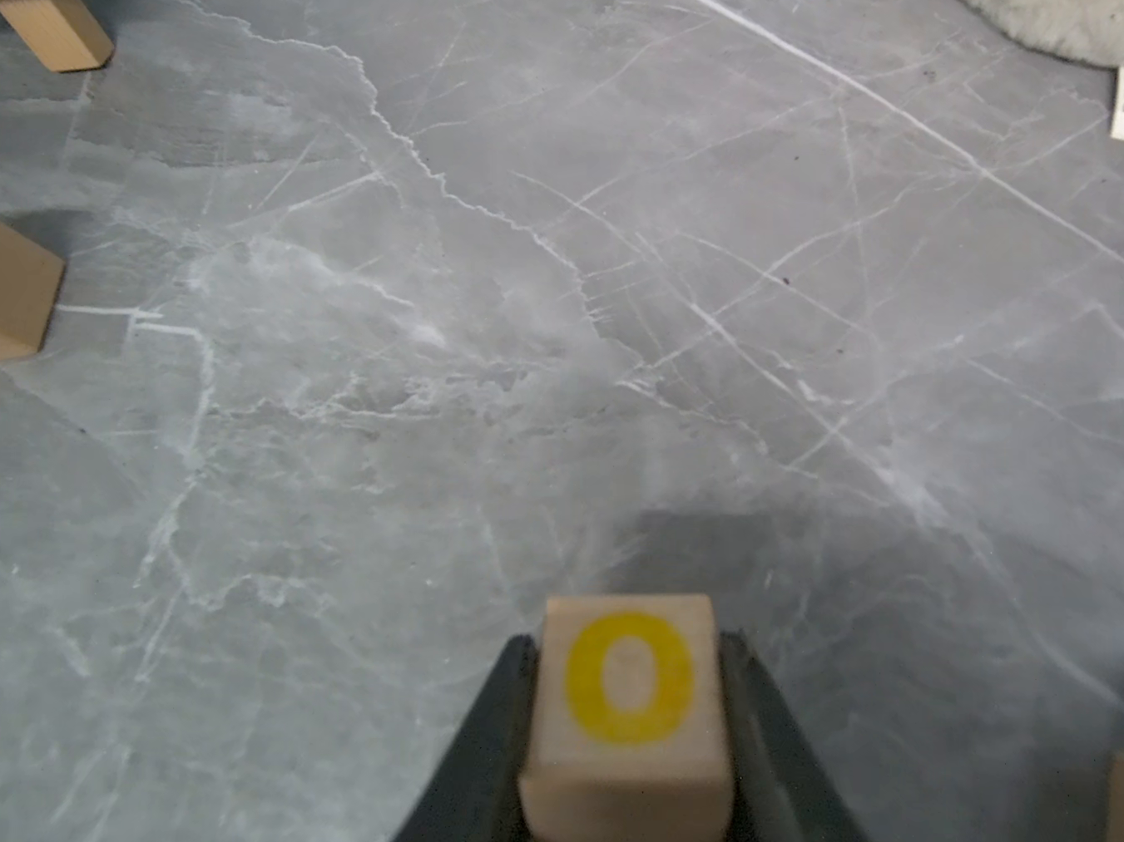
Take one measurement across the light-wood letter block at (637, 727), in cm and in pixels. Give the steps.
True size ≈ 2.6 cm
Endpoints: (532, 727), (725, 727)
Size in the image = 725 - 532 = 193 px
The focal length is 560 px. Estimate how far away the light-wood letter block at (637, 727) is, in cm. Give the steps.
Distance from the camera = focal length * true size / size in the image = 560 * 2.6 / 193 = 7.5 cm
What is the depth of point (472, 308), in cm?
15.7
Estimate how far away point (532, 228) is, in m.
0.167
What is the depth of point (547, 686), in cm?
7.9
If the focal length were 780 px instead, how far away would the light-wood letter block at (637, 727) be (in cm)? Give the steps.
Distance from the camera = focal length * true size / size in the image = 780 * 2.6 / 193 = 10.5 cm
